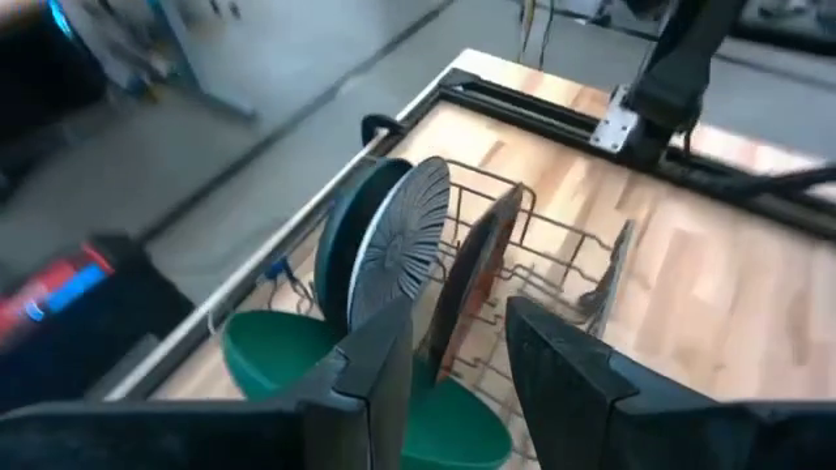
remaining end effector advance to the dark teal plate seen at (361, 200) ... 270 millimetres.
the dark teal plate seen at (361, 200) side relative to gripper (left/right) ... Left.
